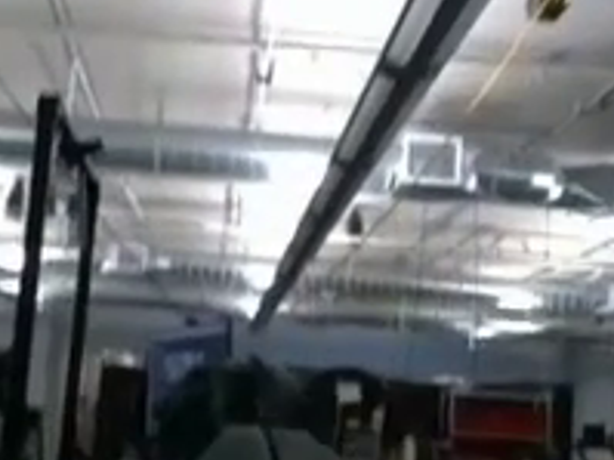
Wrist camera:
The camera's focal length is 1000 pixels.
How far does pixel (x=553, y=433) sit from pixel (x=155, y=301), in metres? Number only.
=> 2.31
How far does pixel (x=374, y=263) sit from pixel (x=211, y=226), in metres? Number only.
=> 0.94
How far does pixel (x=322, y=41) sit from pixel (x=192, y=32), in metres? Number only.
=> 0.59
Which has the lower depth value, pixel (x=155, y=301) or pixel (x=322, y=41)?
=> pixel (x=322, y=41)
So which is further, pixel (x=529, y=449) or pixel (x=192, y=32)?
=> pixel (x=529, y=449)
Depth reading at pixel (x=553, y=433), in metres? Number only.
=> 5.65
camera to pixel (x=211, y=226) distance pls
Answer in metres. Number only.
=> 5.59
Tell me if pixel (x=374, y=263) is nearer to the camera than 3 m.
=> No
